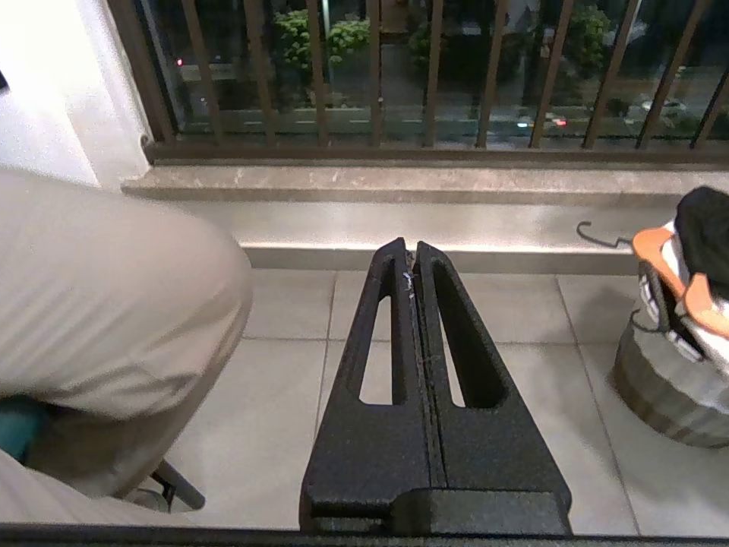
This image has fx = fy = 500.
**Question:** At which pixel can you see the basket, and how far away, in millimeters?
**Answer:** (x=669, y=387), 863 mm

